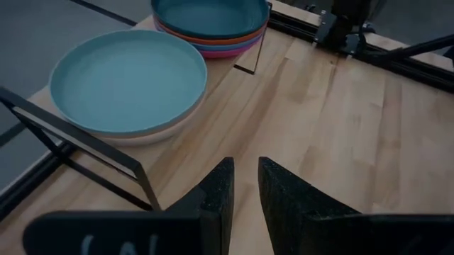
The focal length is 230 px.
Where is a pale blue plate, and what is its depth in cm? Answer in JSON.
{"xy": [128, 78], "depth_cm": 30.5}
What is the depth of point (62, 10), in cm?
211.9
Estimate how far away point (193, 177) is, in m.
0.410
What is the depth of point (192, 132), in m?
0.465
